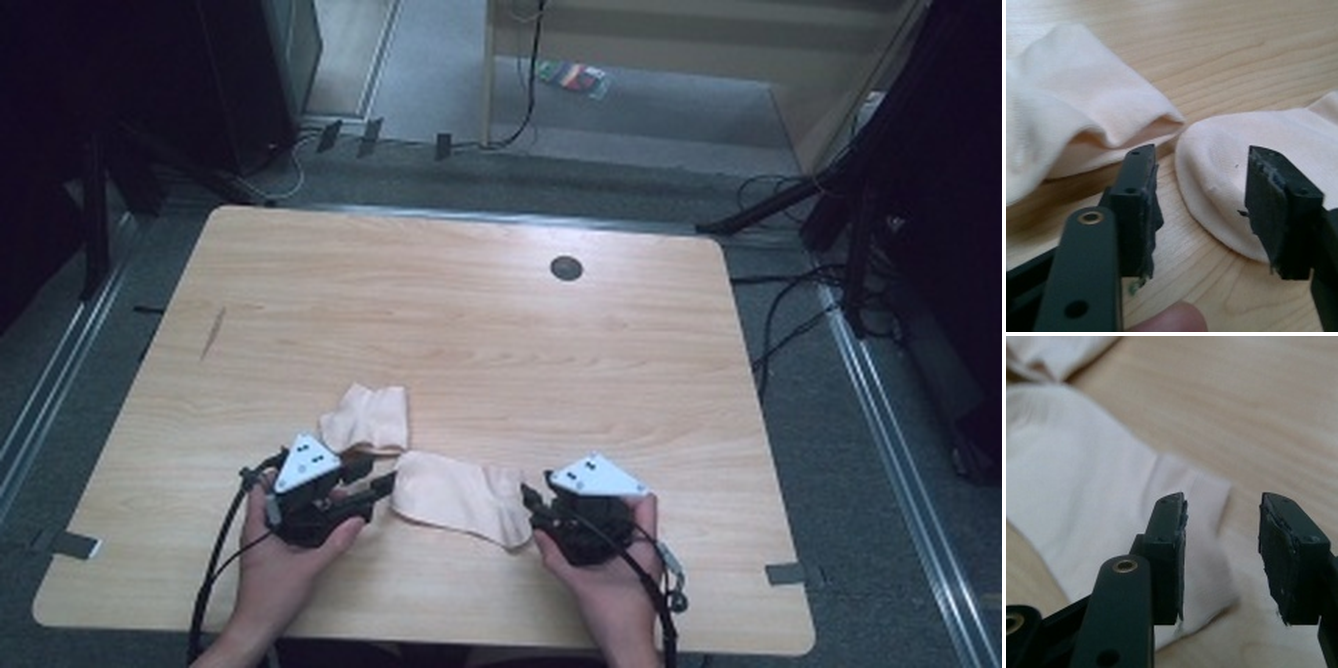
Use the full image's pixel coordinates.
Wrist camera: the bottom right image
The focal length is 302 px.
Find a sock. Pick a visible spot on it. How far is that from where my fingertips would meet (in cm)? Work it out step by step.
Where the fingertips would meet: at (1223, 519), depth ≈ 11.2 cm
Sock: at (1066, 475), depth ≈ 17.2 cm
Forward = object depth − fingertip depth = 17.2 − 11.2 = 6.0 cm
Right of the fingertips ≈ -8.5 cm
Down from the fingertips ≈ -2.2 cm
Total distance = √(forward² + right² + down²) = √(6.0² + (-8.5)² + (-2.2)²) = 10.6 cm
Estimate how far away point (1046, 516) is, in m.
0.158
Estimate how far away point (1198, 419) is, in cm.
19.1
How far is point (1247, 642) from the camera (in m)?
0.121
